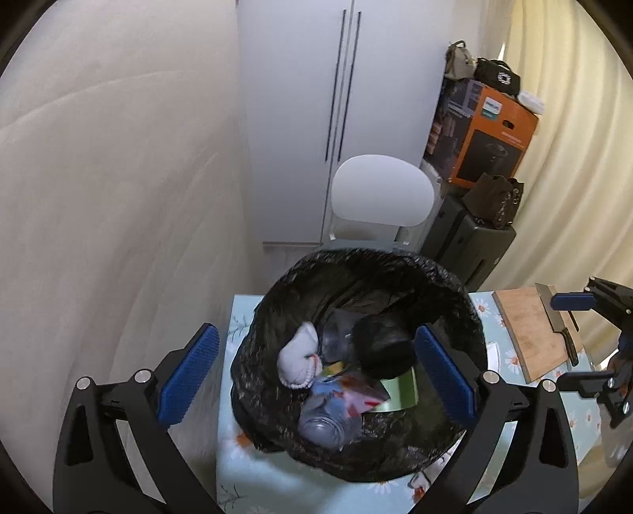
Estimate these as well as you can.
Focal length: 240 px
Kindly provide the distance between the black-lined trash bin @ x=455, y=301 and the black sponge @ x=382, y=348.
Roughly 4.0 inches.

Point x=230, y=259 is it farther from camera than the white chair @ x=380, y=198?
Nope.

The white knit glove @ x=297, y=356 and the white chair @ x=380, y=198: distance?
Roughly 28.9 inches.

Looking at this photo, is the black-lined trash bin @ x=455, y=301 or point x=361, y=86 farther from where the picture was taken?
Point x=361, y=86.

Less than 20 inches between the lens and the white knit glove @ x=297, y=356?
Yep.

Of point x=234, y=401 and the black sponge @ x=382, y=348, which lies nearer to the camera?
Point x=234, y=401.

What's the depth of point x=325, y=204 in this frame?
Roughly 54.0 inches.

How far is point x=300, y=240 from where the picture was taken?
Roughly 61.4 inches.

